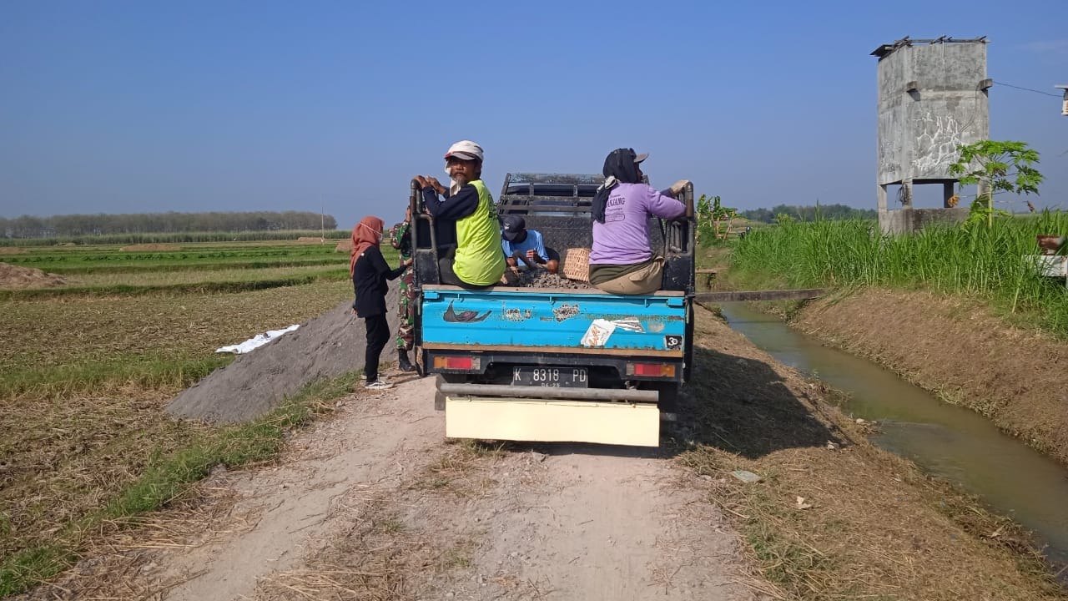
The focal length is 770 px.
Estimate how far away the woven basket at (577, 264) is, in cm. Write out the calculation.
Edge pixels: (577, 247), (577, 281)
Real size ≈ 30.1 cm
Size in the image = 281 − 247 = 34 px
Distance from the camera = focal length × real size / size in the image = 770 × 30.1 / 34 = 681.7 cm
